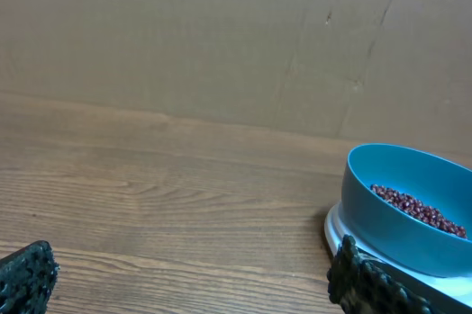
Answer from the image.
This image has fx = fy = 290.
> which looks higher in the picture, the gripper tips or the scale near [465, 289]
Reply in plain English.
In the picture, the gripper tips appear higher than the scale near [465, 289].
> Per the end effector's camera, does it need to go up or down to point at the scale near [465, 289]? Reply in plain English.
Go down to aim at the scale.
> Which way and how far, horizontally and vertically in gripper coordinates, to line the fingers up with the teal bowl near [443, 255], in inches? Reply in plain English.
It's 8.2 inches to the right and 4.4 inches down in the gripper's frame.
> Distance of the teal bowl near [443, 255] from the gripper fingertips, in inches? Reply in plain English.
Roughly 10.3 inches.
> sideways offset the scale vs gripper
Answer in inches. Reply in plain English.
It's 10.0 inches to the right.
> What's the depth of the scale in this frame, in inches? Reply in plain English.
The scale sits about 10.9 inches away.
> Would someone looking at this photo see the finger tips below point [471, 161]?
Yes.
